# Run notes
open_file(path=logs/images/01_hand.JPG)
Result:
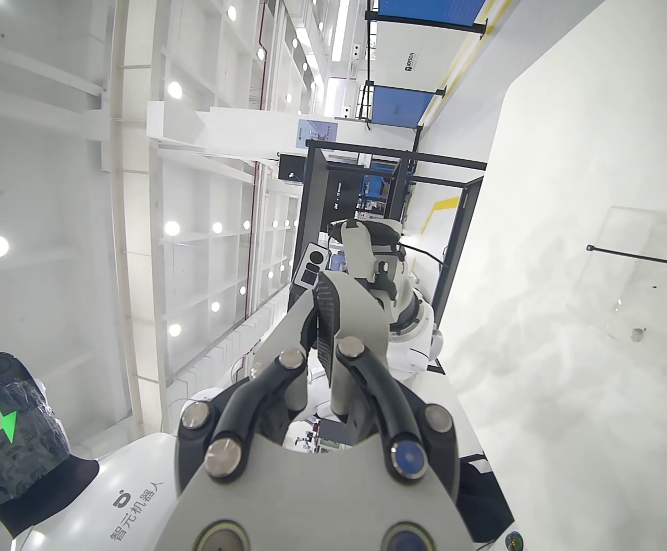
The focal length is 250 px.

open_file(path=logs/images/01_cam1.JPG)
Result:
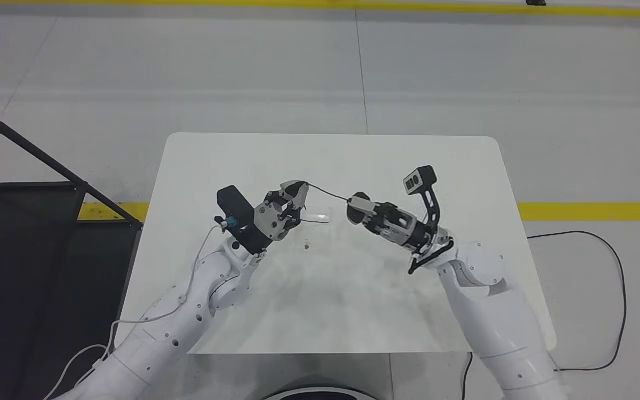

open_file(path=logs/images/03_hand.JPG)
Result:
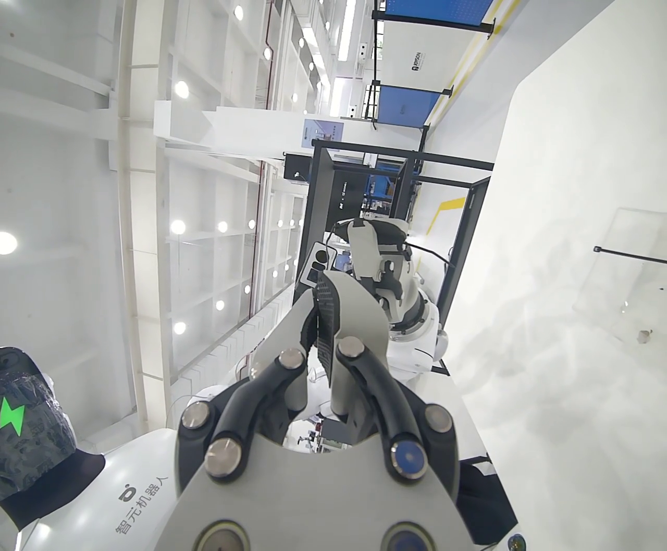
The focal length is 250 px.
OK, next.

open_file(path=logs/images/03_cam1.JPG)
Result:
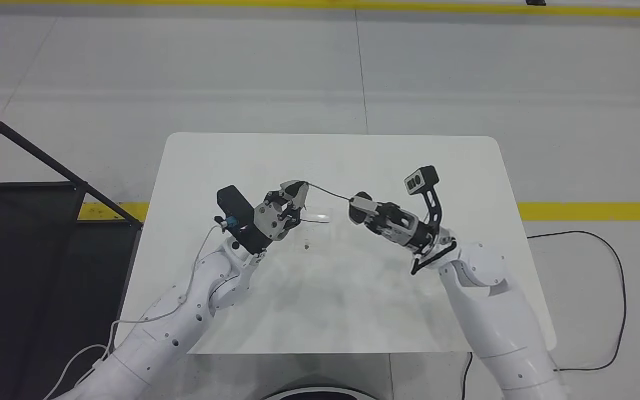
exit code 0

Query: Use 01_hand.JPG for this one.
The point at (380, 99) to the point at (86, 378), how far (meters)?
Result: Around 5.26 meters, point to point.
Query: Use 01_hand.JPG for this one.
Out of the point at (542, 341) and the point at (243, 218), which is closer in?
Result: The point at (542, 341).
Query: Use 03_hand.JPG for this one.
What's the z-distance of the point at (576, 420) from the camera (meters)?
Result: Depth: 0.23 meters.
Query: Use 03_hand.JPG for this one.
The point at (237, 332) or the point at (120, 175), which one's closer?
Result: The point at (120, 175) is closest.
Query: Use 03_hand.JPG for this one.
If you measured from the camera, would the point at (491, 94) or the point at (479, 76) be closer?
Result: The point at (491, 94), by the look of it.
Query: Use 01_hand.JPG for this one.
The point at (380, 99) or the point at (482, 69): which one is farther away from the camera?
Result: The point at (380, 99) is the more distant one.
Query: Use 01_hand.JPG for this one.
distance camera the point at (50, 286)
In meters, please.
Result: The depth is 2.20 meters.
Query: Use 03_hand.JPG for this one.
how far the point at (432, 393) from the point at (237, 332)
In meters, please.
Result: 3.65 meters
